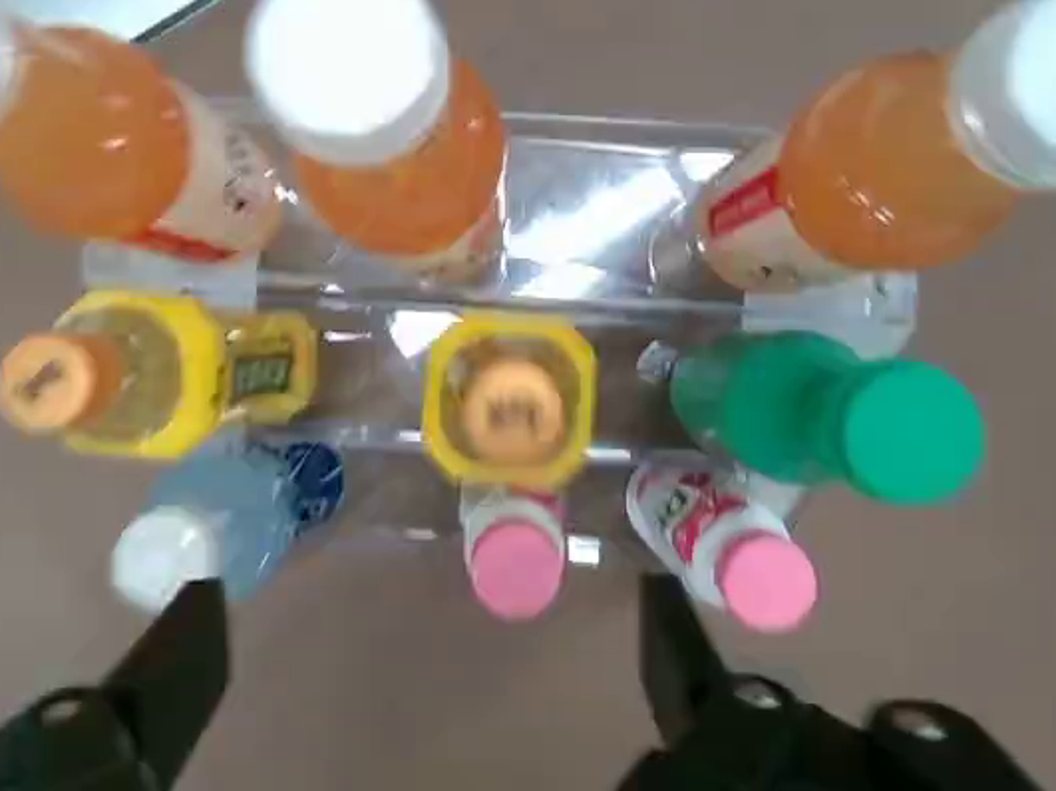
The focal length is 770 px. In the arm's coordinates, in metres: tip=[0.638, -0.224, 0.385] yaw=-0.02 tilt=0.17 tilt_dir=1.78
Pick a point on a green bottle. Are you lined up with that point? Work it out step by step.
Green bottle: pixel (790, 402)
Going straight down, the gripper lands at: (494, 425)
Gap right in the image: about 0.119 m
Gap up in the image: about 0.028 m
Image right, in the arm's axes = (cos(yaw), sin(yaw)) = (cos(-0.02), sin(-0.02)) = (1.000, -0.020)
Image up, in the arm's axes = (-sin(yaw), cos(yaw)) = (0.020, 1.000)
Move = gap right * image right + gap up * image up = 0.119 * (1.000, -0.020) + 0.028 * (0.020, 1.000) = (0.120, 0.026) m
Target = tip + move = (0.638, -0.224) + (0.120, 0.026) = (0.758, -0.198) m
Distance to move = sqrt(0.120^2 + 0.026^2) = 0.123 m
Lined up (within 0.02 m)? 0.123 >= 0.02, so no
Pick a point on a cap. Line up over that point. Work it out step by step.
Cap: pixel (345, 40)
Going straight down, the gripper lands at: (494, 425)
Gap right in the image: about -0.016 m
Gap up in the image: about 0.109 m
Image right, in the arm's axes = (cos(yaw), sin(yaw)) = (cos(-0.02), sin(-0.02)) = (1.000, -0.020)
Image up, in the arm's axes = (-sin(yaw), cos(yaw)) = (0.020, 1.000)
Move = gap right * image right + gap up * image up = -0.016 * (1.000, -0.020) + 0.109 * (0.020, 1.000) = (-0.014, 0.109) m
Target = tip + move = (0.638, -0.224) + (-0.014, 0.109) = (0.624, -0.115) m
Distance to move = sqrt((-0.014)^2 + 0.109^2) = 0.110 m
Lined up to begin with (within 0.02 m)? 0.110 >= 0.02, so no
